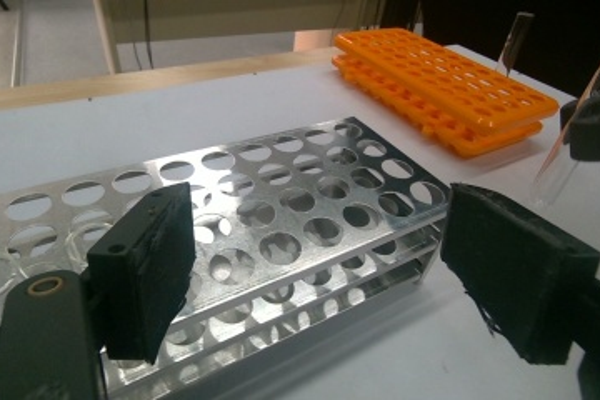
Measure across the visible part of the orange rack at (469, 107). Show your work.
Real span ~ 23.7 cm
Edge pixels: (339, 48), (527, 136)
Span in the image = sqrt((527 - 339)**2 + (136 - 48)**2) = 208 px
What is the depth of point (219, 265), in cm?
15.1
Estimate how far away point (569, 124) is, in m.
0.188
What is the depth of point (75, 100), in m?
0.382
